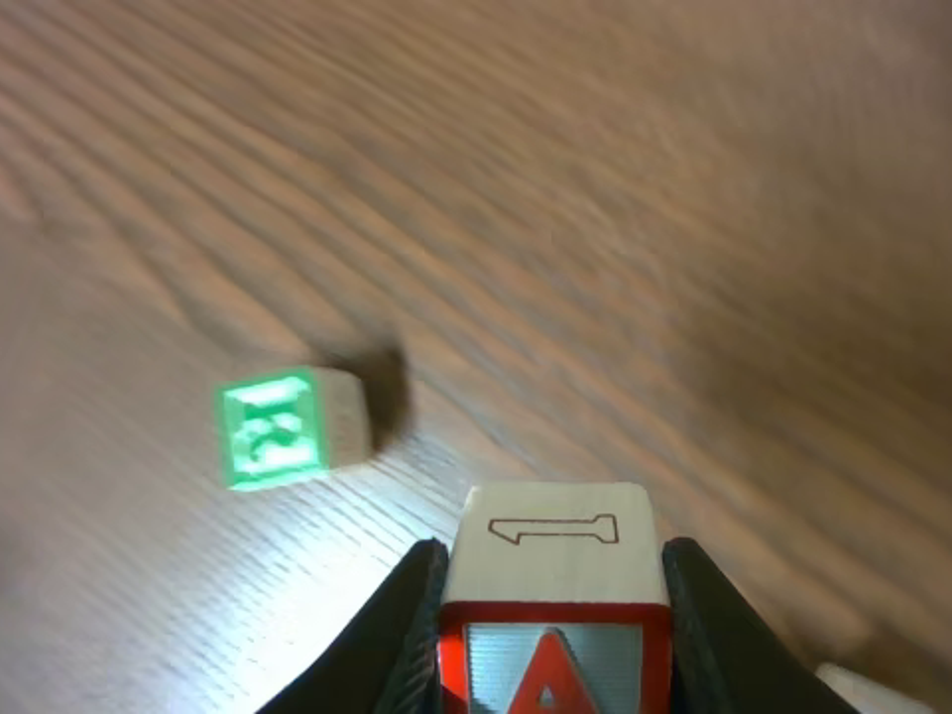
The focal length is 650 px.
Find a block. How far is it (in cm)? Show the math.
Pixel: (294, 429)
Opposite edges: (221, 439), (365, 410)
Apparent size = √((365 − 221)² + (439 − 410)²) = 147 px
True size ≈ 4.1 cm
Distance from the camera = focal length × true size ÷ apparent size = 650 × 4.1 ÷ 147 = 18.1 cm
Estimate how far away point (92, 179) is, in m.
0.228
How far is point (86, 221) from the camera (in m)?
0.226
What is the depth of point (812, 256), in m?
0.190
